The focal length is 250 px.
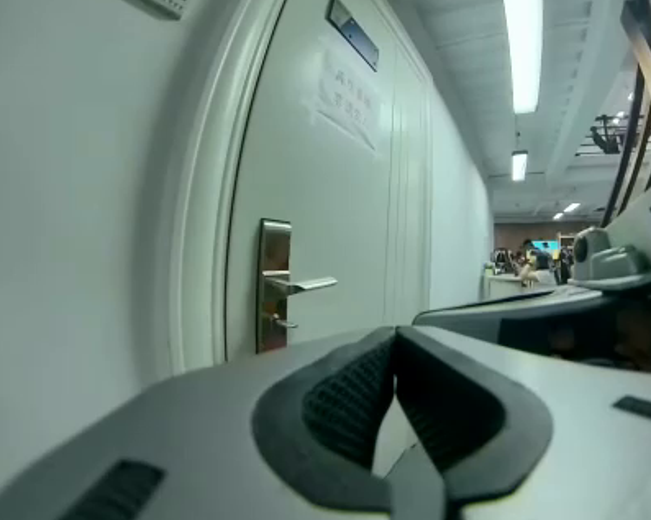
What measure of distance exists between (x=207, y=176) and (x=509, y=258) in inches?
142.20

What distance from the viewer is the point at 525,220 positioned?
3.757 meters

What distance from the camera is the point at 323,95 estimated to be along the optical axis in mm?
544

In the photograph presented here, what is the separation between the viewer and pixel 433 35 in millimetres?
1133

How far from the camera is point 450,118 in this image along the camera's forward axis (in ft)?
4.963

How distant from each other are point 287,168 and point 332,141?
16.7 cm

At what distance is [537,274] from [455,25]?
9.084ft

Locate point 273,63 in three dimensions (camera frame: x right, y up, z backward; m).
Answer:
(-0.133, 0.398, -0.427)

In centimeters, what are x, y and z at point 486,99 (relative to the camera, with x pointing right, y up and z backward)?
(146.7, 150.2, -167.2)

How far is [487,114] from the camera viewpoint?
190.7 cm

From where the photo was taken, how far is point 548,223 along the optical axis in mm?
3529

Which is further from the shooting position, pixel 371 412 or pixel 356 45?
pixel 356 45

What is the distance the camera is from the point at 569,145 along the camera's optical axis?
1.711m

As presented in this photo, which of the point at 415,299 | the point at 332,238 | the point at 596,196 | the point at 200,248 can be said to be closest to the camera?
the point at 200,248

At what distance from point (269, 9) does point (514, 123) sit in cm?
287.5

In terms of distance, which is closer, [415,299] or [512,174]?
[415,299]

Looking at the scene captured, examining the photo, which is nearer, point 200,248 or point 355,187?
point 200,248

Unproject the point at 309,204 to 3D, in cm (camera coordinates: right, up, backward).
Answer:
(-4.0, 12.6, -56.5)

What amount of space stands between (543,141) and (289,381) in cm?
374.7

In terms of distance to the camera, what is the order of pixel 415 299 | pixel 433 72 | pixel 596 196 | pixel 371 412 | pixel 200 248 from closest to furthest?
pixel 371 412, pixel 200 248, pixel 415 299, pixel 433 72, pixel 596 196

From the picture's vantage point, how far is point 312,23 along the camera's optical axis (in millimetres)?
467

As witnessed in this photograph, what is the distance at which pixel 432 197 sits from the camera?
111.3 cm

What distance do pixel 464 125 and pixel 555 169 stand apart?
6.674 feet
